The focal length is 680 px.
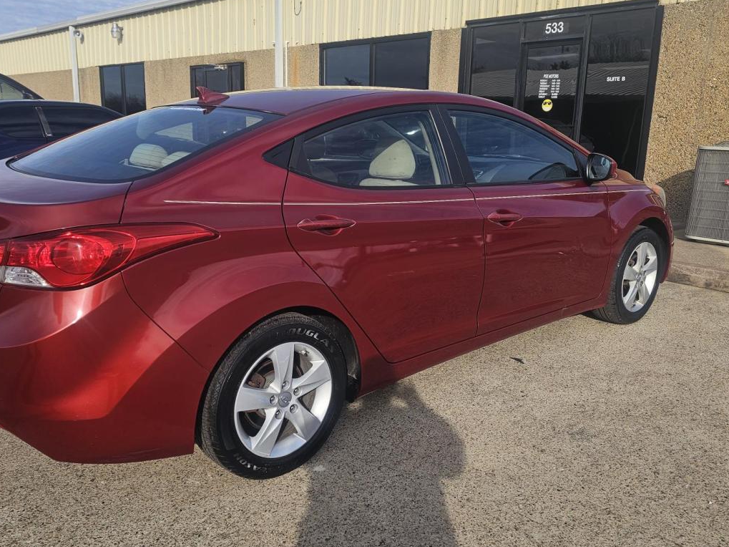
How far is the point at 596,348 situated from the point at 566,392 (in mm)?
770

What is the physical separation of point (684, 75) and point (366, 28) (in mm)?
5312

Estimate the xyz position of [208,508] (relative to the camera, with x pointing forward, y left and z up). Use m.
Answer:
(2.53, 0.59, -0.89)

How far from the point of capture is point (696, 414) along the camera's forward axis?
336cm

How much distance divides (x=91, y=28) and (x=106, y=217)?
734 inches

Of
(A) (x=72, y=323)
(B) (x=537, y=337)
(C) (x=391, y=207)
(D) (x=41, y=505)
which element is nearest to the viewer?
(A) (x=72, y=323)

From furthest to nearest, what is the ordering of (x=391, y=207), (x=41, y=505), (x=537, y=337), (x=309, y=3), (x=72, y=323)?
(x=309, y=3), (x=537, y=337), (x=391, y=207), (x=41, y=505), (x=72, y=323)

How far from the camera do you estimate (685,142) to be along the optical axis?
8.42m

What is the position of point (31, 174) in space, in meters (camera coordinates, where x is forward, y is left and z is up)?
(2.72, 1.33, 0.39)

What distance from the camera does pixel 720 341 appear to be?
444 cm

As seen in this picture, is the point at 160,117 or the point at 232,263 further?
the point at 160,117

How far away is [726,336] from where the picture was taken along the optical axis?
455 cm

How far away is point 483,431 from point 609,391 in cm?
89

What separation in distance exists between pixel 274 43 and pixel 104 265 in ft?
39.3

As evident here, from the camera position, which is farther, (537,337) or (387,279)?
(537,337)

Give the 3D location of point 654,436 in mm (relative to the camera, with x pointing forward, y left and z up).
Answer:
(3128, -1339, -754)

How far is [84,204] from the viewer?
2.24 m

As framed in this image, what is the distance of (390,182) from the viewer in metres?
3.07

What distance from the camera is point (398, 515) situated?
2495mm

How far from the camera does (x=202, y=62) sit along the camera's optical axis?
15.0 metres

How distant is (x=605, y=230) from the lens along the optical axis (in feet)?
13.7

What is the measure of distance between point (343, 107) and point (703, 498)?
7.12 feet

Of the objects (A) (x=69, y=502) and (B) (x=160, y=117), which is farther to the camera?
(B) (x=160, y=117)
